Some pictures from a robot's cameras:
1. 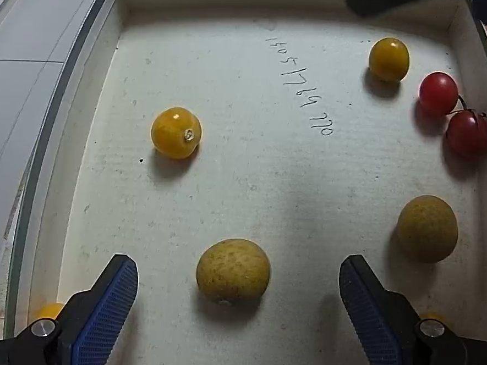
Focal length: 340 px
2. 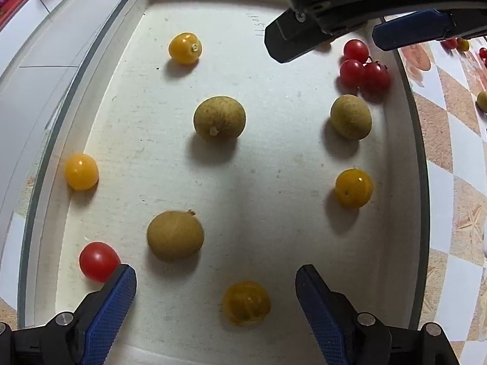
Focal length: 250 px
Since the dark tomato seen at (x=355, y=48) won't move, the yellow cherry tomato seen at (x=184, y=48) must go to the right in the image to meet it.
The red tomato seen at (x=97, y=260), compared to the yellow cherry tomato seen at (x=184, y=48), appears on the left side in the image.
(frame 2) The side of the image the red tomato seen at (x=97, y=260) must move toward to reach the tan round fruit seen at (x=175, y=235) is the right.
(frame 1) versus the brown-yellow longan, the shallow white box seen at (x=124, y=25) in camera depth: farther
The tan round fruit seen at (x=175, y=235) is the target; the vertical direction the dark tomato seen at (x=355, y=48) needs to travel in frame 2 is down.
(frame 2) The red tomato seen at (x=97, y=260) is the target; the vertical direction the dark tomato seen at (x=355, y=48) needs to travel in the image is down.
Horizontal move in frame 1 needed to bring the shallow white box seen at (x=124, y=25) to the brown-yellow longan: right.
